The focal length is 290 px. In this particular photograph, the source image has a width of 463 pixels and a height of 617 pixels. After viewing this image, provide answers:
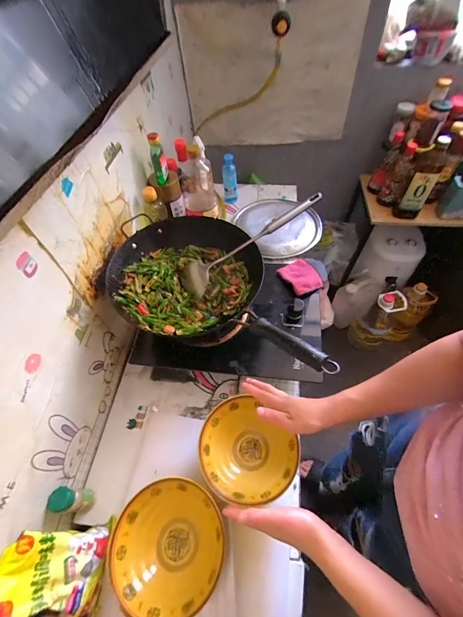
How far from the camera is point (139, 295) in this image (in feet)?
2.04

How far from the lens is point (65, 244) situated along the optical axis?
1.646 ft

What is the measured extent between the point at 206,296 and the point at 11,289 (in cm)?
35.7

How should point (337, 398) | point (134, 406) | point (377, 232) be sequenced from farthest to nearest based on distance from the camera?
point (377, 232), point (134, 406), point (337, 398)

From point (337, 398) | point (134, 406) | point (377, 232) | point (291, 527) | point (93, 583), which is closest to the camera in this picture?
point (291, 527)

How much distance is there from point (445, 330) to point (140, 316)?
133.0 cm

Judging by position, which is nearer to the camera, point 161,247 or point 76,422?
point 76,422

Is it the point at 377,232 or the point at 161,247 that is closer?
the point at 161,247

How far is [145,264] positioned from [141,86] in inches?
18.69

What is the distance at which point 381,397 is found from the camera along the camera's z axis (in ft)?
1.29

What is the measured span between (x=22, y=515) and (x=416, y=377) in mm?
617

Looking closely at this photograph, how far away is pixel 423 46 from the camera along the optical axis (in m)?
1.10

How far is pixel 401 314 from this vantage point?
130.0 cm

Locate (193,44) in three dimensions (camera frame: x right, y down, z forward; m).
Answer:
(-0.131, -0.921, 1.008)

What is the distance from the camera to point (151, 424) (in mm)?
659

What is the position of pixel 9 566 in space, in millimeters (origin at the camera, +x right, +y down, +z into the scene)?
(-320, 373, 418)

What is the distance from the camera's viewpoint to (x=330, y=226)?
4.540ft

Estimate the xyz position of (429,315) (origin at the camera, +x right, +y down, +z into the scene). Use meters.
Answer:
(0.869, 0.029, 1.271)

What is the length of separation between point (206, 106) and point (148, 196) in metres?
0.73

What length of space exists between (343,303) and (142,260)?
1086 mm

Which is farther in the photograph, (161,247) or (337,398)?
(161,247)

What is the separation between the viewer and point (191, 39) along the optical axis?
998 mm

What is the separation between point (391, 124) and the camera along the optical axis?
1.15 metres
